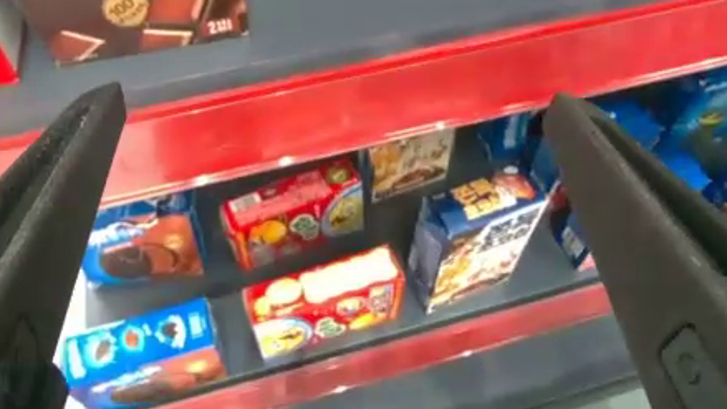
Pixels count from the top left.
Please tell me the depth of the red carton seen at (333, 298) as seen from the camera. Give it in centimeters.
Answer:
Looks like 48.9 cm.
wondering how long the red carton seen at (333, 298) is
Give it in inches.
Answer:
Approximately 5.8 in.
